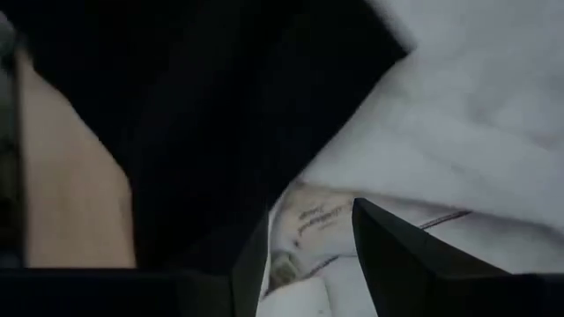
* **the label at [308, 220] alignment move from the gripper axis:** right by 0.9 centimetres; down by 6.9 centimetres
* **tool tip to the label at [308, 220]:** 12.2 centimetres
